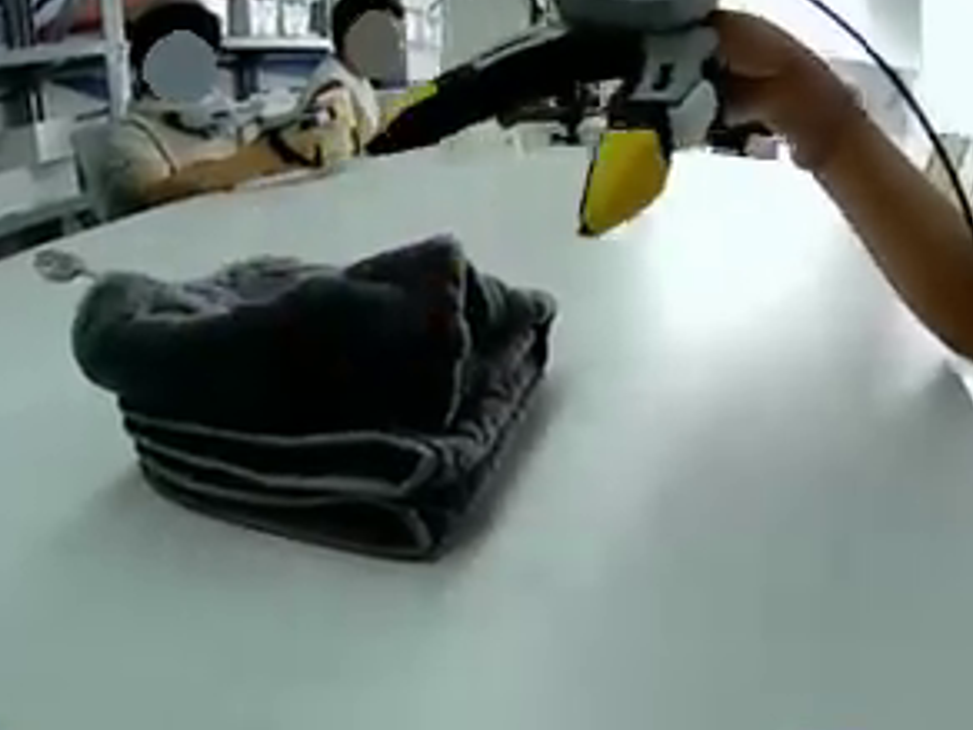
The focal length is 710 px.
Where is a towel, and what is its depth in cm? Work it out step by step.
Location: (341, 408)
Endpoints: (314, 268), (314, 538)
Size in the image = 538 - 268 = 270 px
True size ≈ 10.1 cm
Distance = focal length × true size / size in the image = 710 × 10.1 / 270 = 26.6 cm
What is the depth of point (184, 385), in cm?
26.2
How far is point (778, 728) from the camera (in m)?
0.170
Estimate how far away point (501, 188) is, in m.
1.076
